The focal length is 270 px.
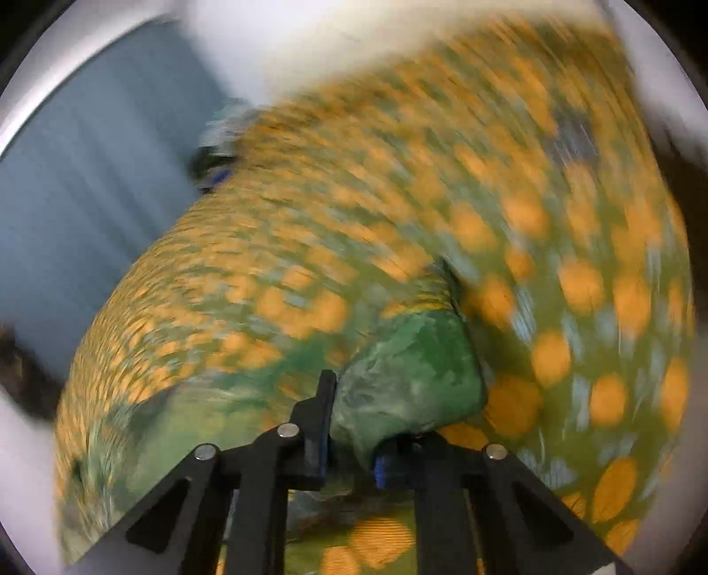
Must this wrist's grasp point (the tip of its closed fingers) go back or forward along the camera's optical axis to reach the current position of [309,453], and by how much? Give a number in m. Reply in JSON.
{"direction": "back", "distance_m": 0.056}

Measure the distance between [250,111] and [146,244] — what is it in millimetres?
1421

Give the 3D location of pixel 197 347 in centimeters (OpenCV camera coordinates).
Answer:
(-21.5, 6.1, 34.6)

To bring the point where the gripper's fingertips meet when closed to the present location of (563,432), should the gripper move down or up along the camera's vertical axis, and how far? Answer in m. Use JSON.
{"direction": "down", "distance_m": 0.035}

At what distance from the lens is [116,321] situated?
779 mm

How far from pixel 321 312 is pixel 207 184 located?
7.274ft

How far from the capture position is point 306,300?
0.293 m

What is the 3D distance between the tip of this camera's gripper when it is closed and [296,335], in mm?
144

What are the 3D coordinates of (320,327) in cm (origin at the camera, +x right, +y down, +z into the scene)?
(-2.5, 2.0, 25.6)

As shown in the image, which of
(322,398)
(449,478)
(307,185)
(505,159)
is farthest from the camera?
(307,185)

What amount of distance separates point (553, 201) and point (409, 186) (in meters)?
0.198

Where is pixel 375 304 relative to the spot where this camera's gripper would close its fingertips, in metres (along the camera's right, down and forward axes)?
(0.023, -0.037, 0.109)

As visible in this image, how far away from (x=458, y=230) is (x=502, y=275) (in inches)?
2.95

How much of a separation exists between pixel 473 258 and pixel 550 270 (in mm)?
69

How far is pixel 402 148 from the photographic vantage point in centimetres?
43.9

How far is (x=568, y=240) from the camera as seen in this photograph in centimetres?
16.8

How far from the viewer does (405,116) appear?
0.495 m

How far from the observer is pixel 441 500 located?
51 mm

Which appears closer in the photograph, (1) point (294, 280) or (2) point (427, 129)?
(1) point (294, 280)

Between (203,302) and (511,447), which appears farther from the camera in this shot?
(203,302)

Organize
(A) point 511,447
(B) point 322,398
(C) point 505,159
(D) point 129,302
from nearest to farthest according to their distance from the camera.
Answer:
(B) point 322,398 → (A) point 511,447 → (C) point 505,159 → (D) point 129,302

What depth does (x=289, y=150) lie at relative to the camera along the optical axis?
2.771ft

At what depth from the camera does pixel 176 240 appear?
39.42 inches

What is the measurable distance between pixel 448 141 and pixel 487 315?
1.140 ft

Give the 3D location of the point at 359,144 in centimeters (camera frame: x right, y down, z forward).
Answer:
(3.0, -37.9, 56.4)

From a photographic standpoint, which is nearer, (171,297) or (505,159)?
(505,159)

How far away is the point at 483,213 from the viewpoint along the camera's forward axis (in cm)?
23.8
